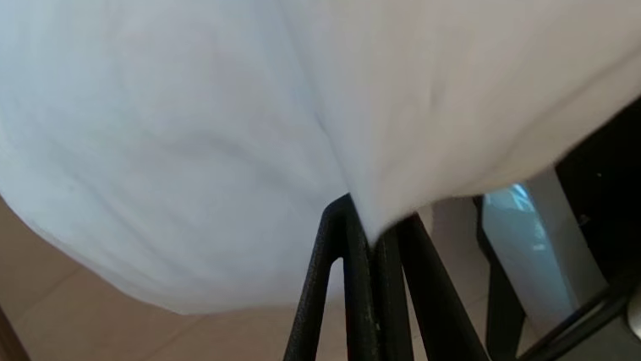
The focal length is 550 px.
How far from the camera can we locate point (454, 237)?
2.486ft

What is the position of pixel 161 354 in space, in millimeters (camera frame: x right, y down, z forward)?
(-264, 290, 889)

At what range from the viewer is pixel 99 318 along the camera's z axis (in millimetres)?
887

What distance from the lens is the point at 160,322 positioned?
0.882 metres

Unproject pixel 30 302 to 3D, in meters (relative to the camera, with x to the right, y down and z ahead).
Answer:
(-0.491, 0.207, 0.912)

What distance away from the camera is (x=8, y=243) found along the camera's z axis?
3.015 feet

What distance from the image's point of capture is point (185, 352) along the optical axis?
2.916 ft

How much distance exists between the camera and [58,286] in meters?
0.899

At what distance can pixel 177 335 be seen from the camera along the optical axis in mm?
884

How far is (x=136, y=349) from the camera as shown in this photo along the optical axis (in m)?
0.882
